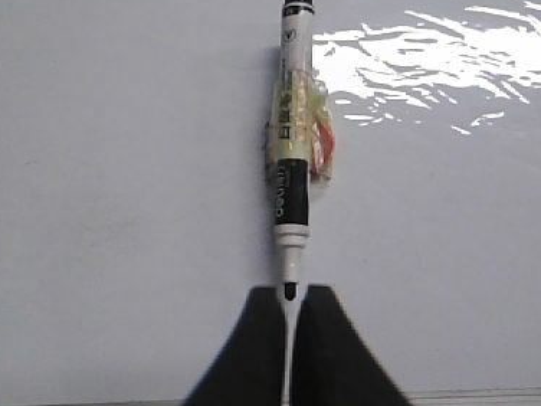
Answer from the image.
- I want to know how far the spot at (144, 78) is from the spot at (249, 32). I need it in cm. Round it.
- 6 cm.
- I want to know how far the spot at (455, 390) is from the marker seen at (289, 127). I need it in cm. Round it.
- 13 cm.
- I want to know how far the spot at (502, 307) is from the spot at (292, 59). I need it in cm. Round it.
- 14 cm.
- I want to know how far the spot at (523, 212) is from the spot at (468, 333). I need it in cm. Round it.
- 6 cm.
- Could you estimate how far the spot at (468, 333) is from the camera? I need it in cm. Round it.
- 30 cm.
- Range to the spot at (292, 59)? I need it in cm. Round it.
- 31 cm.
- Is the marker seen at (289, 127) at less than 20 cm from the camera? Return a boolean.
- False
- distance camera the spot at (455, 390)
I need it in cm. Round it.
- 29 cm.
